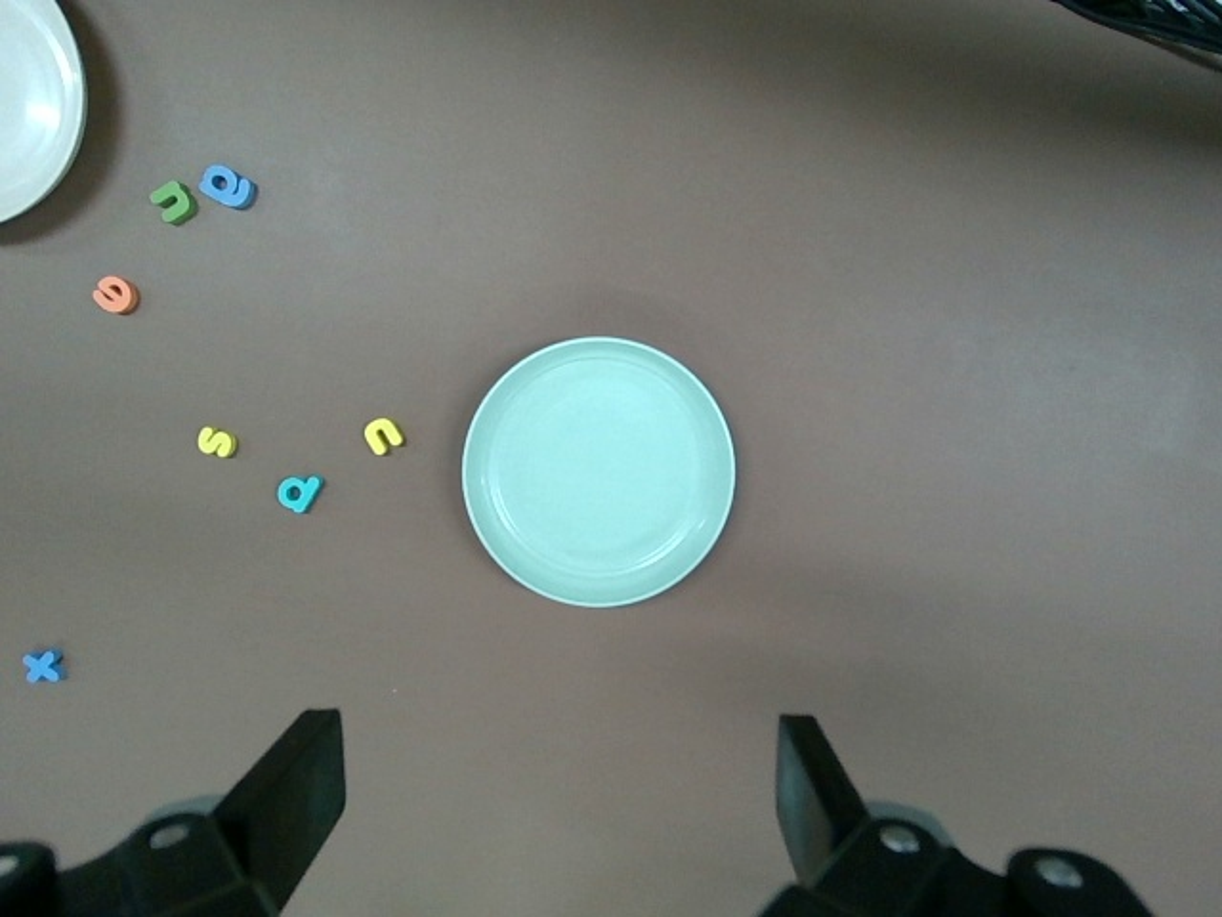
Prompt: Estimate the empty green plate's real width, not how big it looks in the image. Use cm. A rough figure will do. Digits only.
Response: 20

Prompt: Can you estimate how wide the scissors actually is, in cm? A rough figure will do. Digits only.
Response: not in view

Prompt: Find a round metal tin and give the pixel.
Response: not visible

